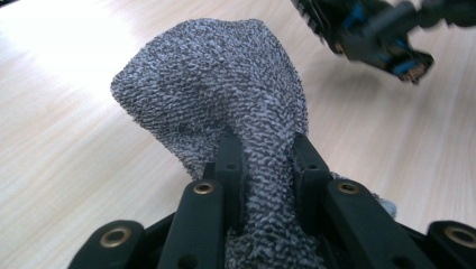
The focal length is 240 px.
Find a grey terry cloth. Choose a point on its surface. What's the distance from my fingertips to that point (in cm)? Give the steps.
Where the fingertips would meet: at (258, 150), depth ≈ 11.4 cm
Grey terry cloth: at (209, 81), depth ≈ 9.4 cm
Forward = object depth - fingertip depth = 9.4 - 11.4 = -2.0 cm
Right of the fingertips ≈ -2.1 cm
Down from the fingertips ≈ -2.8 cm
Straight-line distance = √(forward² + right² + down²) = √((-2.0)² + (-2.1)² + (-2.8)²) = 4.0 cm
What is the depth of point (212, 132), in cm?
10.1
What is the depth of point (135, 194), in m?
0.184
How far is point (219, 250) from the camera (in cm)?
5.0
